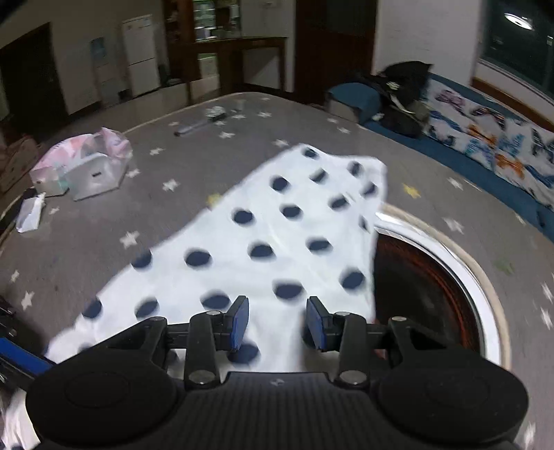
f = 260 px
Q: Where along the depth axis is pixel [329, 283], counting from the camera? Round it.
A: around 19 centimeters
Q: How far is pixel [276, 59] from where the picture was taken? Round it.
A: around 224 centimeters
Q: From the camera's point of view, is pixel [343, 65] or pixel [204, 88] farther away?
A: pixel [204, 88]
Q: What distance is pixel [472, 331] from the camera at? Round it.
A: around 17 centimeters
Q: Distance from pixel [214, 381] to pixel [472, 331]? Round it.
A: around 22 centimeters
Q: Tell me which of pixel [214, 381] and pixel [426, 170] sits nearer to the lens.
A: pixel [214, 381]
